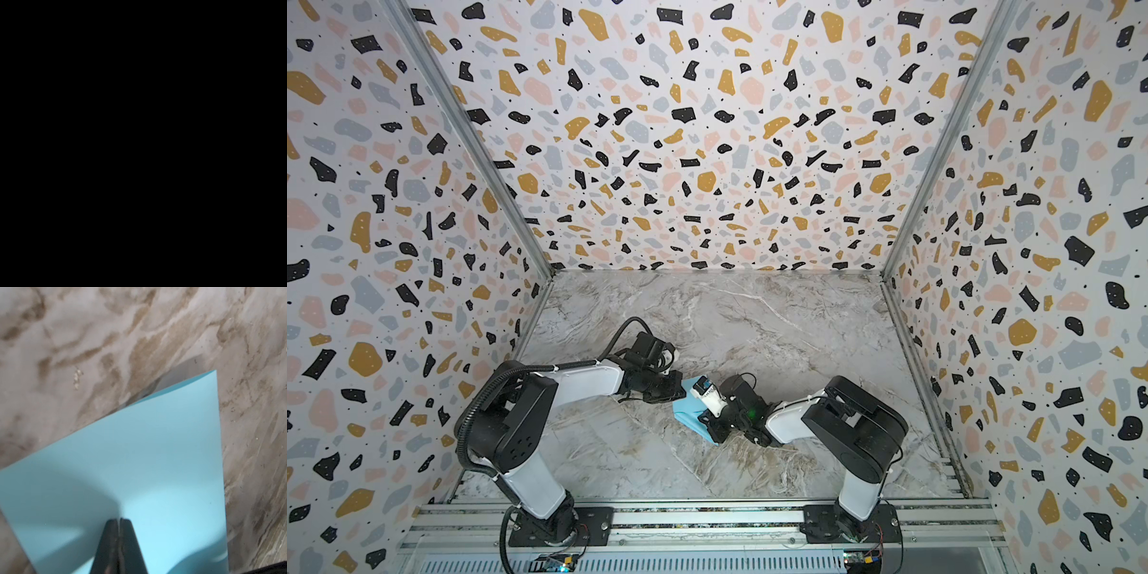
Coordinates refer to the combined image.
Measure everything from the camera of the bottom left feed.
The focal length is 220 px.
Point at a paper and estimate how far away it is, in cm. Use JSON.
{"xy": [133, 456], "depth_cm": 9.5}
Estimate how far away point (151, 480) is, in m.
0.102
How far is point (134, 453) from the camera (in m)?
0.094
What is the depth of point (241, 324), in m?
0.116
